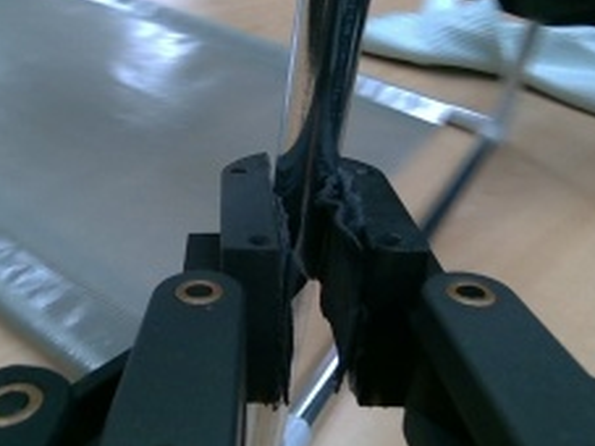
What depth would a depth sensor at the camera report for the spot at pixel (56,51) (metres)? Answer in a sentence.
The picture puts the spot at pixel (56,51) at a depth of 0.349 m.
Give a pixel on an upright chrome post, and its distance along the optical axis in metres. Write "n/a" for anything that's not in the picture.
(334,11), 0.078 m
